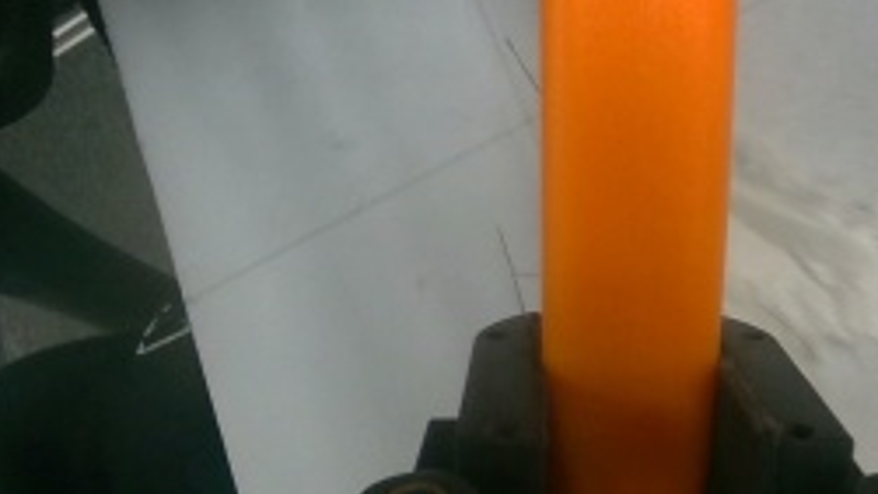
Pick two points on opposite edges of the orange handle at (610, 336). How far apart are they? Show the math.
Real size ≈ 2.1 cm
Opposite edges: (543, 336), (718, 336)
Size in pixels = 718 - 543 = 175 px
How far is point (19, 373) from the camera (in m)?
0.294
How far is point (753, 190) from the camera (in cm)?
16.7
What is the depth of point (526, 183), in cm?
18.2
